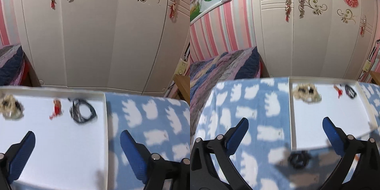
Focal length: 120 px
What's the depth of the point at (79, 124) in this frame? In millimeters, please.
287 millimetres.
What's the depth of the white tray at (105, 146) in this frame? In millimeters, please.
236 millimetres.
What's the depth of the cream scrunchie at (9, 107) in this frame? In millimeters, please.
268 millimetres.
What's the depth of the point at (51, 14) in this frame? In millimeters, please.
733 millimetres.
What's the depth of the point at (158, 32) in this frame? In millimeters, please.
821 millimetres.
